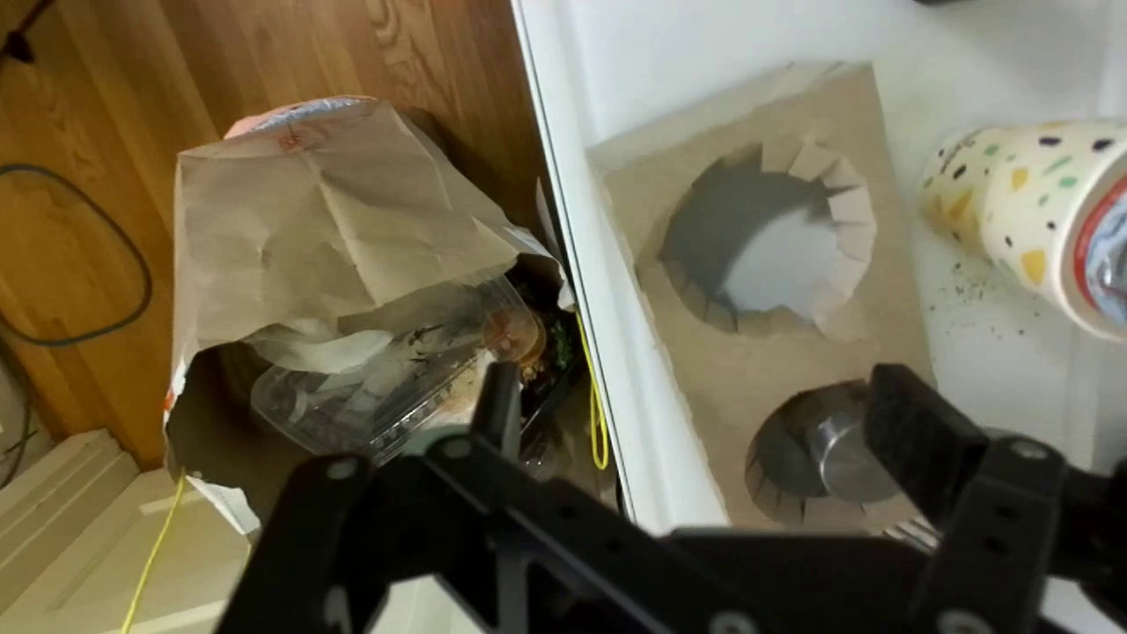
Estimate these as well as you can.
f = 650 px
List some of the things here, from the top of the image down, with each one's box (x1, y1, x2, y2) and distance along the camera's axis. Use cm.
- brown paper bag: [590, 64, 931, 531]; 24.6 cm
- brown paper bag: [165, 100, 547, 531]; 49.4 cm
- patterned paper cup: [921, 120, 1127, 341]; 23.7 cm
- clear plastic container: [251, 276, 539, 464]; 60.7 cm

